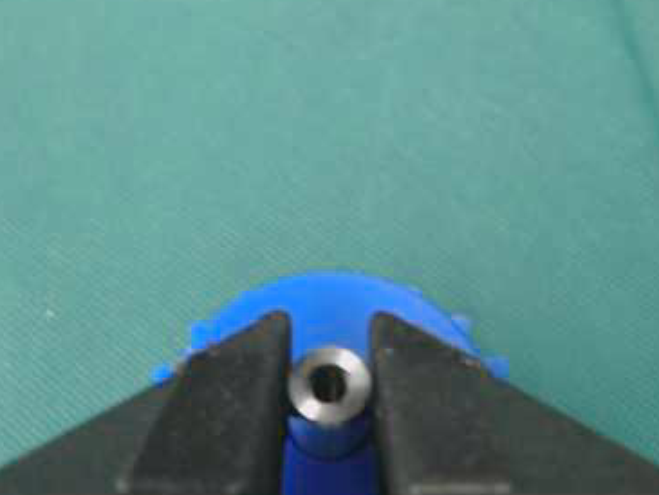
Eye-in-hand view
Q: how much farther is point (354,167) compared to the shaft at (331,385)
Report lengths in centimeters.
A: Point (354,167) is 10.2 cm farther back.
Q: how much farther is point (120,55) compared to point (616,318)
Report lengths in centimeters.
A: Point (120,55) is 3.7 cm farther back.
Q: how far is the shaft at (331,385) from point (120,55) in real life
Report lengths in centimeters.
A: About 14.1 cm, straight-line.
